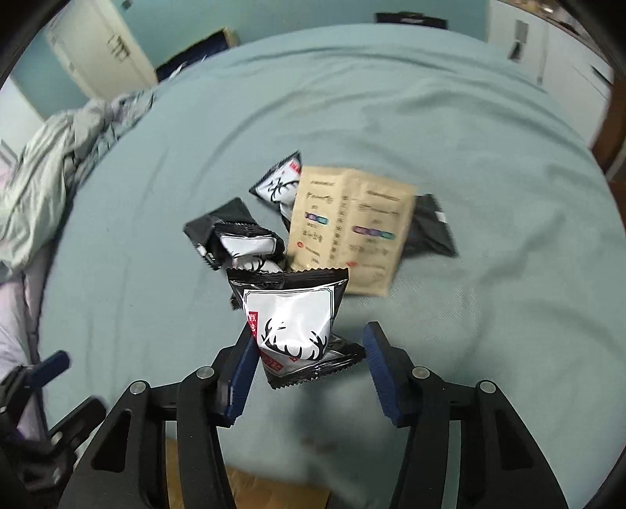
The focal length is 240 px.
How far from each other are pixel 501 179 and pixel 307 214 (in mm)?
174

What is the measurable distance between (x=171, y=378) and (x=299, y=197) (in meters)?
0.17

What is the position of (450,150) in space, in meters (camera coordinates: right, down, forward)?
(0.124, -0.103, 0.174)

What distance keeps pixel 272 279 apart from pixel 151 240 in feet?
0.62

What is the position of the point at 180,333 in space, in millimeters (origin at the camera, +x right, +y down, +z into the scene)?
(-105, 53, 165)

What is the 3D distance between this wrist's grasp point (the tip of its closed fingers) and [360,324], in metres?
0.03

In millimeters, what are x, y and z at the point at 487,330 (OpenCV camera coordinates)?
(110, 41, 118)

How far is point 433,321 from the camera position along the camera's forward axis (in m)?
0.13

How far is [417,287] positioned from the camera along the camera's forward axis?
5.57 inches

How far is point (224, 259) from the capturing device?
0.15 m

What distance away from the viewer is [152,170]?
0.27m

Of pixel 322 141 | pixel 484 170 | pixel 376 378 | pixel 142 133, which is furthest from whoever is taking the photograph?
pixel 142 133

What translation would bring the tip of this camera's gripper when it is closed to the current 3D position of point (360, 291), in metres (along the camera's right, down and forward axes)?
(0.027, -0.021, 0.011)

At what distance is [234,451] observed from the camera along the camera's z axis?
125 mm

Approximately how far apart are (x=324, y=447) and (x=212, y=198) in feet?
0.73

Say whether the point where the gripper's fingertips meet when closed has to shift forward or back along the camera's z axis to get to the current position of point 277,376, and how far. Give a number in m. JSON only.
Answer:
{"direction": "back", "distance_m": 0.031}

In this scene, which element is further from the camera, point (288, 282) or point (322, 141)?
point (322, 141)

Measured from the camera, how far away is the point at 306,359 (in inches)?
3.71

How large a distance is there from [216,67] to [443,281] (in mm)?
671

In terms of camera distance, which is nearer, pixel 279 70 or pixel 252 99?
pixel 252 99

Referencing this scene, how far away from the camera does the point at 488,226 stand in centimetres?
14.2

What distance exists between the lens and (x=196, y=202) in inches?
8.40

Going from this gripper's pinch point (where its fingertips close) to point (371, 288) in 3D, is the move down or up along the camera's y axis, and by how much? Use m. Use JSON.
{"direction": "up", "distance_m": 0.023}

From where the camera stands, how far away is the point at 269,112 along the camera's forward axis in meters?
0.25

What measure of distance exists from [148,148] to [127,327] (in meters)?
0.31

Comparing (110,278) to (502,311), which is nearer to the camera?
(502,311)

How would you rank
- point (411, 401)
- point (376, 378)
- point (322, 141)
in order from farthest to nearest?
point (322, 141) > point (376, 378) > point (411, 401)
